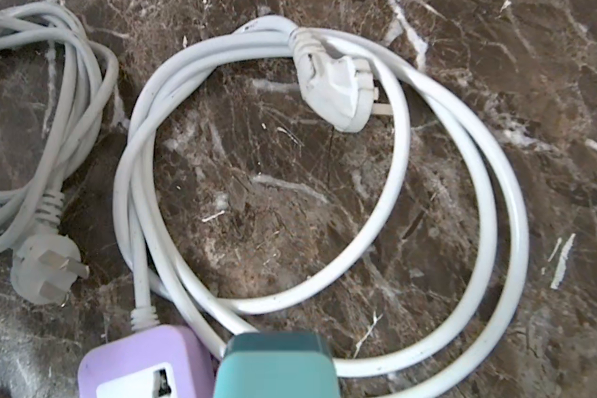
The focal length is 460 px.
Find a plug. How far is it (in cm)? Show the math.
Position in the image: (338, 90)
Opposite edges: (295, 65), (372, 105)
Apparent size = sqrt((372 - 295)**2 + (105 - 65)**2) = 87 px
Real size ~ 4.2 cm
Distance = focal length * real size / apparent size = 460 * 4.2 / 87 = 22.2 cm
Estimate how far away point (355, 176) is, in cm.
23.2
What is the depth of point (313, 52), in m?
0.219
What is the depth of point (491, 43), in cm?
24.2
